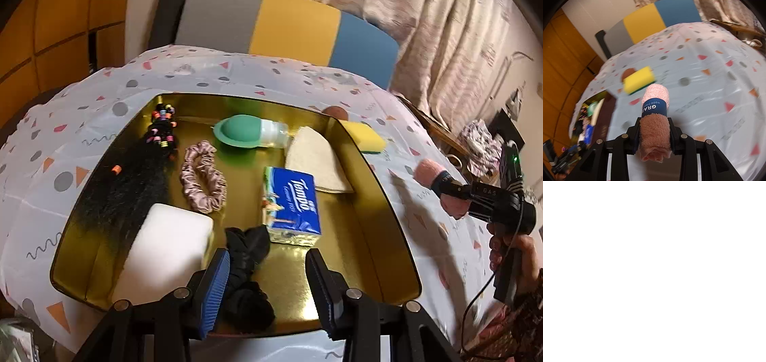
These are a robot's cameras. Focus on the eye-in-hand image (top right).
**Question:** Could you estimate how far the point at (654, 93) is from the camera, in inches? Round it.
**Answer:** roughly 5 in

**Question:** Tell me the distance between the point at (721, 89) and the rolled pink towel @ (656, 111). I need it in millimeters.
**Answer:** roughly 172 mm

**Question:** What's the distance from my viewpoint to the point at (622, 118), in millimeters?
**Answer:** roughly 237 mm

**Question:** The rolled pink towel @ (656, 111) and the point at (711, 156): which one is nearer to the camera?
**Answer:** the point at (711, 156)

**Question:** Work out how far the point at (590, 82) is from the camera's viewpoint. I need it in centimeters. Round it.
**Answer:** roughly 67 cm

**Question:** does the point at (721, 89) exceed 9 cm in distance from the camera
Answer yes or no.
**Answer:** yes

